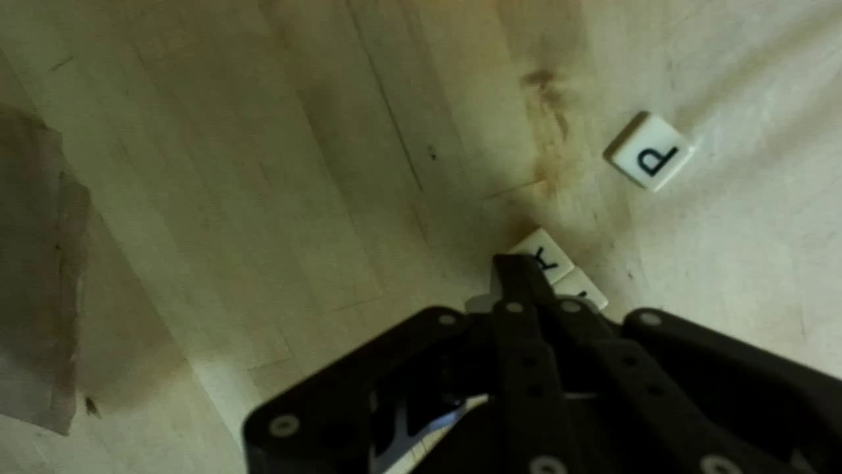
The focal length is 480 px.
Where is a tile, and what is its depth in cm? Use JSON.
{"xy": [650, 150], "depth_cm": 15.2}
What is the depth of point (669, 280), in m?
0.170
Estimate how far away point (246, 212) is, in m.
0.179
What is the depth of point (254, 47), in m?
0.158
